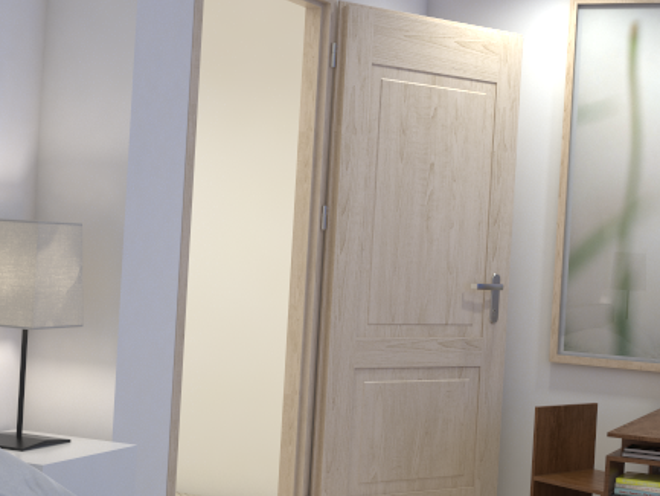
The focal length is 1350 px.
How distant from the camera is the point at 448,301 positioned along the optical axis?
16.8ft

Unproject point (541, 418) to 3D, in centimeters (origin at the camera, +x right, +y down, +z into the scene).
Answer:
(77, 62, 487)

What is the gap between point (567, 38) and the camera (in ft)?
17.5

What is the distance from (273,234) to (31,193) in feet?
7.05

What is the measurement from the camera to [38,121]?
3.86 metres

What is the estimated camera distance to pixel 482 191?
17.1 feet

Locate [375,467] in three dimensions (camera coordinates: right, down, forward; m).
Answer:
(0.17, 0.81, 4.97)

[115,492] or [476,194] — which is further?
[476,194]

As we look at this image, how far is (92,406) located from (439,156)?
6.08ft

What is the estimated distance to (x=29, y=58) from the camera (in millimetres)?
3813

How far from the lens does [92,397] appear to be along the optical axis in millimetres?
3777

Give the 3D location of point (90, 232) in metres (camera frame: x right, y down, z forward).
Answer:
(-0.66, -0.04, 3.79)

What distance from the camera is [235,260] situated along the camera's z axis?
6.00m

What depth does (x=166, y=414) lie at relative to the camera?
3.99 metres

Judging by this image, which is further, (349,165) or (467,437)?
(467,437)

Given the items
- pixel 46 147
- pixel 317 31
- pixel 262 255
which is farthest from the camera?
pixel 262 255

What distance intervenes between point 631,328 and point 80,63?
97.9 inches

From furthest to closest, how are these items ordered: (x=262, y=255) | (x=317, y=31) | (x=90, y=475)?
1. (x=262, y=255)
2. (x=317, y=31)
3. (x=90, y=475)

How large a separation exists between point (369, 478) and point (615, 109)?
173 cm

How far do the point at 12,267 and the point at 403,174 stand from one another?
6.13 feet

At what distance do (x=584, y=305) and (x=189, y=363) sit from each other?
184 centimetres

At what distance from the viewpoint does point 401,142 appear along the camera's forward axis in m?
4.97
